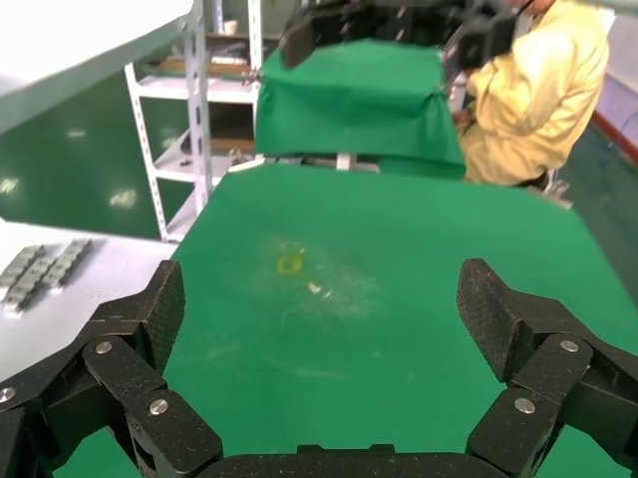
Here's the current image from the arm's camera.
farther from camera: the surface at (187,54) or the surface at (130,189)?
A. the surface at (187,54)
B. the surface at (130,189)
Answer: B.
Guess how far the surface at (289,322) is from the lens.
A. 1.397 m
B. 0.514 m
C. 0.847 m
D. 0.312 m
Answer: B.
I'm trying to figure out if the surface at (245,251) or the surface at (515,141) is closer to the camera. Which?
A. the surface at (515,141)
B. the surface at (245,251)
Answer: B.
